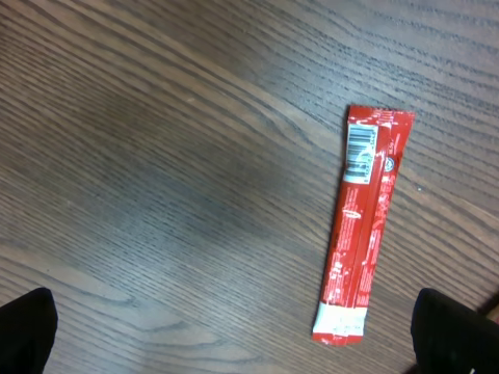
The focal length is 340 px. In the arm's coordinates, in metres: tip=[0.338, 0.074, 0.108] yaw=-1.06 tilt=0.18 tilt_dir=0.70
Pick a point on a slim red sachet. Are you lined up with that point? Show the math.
Slim red sachet: at (378, 126)
Spot straight below the gripper: (235, 191)
Gap right in the image: about 0.080 m
Gap up in the image: about 0.042 m
Image right, in the arm's axes = (cos(yaw), sin(yaw)) = (cos(-1.06), sin(-1.06)) = (0.489, -0.872)
Image up, in the arm's axes = (-sin(yaw), cos(yaw)) = (0.872, 0.489)
Move = gap right * image right + gap up * image up = 0.080 * (0.489, -0.872) + 0.042 * (0.872, 0.489) = (0.076, -0.049) m
New position = tip + move = (0.338, 0.074) + (0.076, -0.049) = (0.414, 0.025) m
Distance to move = sqrt(0.076^2 + (-0.049)^2) = 0.090 m
Lined up (within 0.02 m)? 0.090 >= 0.02, so no
